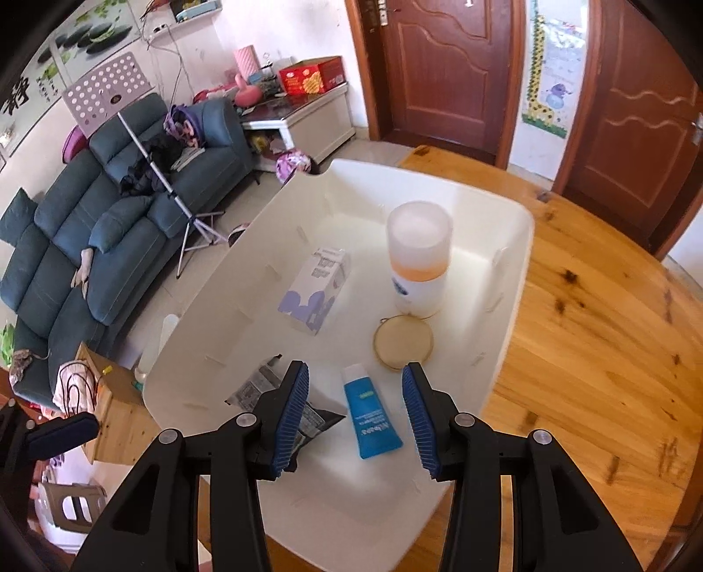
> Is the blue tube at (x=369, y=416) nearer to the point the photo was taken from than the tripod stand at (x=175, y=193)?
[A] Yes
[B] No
[A]
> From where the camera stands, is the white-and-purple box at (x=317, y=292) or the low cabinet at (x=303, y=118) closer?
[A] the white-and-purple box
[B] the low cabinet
[A]
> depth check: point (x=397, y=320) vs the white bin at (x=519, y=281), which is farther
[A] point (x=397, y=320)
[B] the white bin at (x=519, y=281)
[A]
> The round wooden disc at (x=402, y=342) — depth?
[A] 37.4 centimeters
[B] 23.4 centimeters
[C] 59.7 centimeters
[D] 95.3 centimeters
[B]
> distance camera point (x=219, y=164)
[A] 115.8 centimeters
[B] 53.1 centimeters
[A]
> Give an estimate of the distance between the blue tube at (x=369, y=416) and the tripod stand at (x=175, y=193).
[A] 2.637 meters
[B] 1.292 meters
[B]
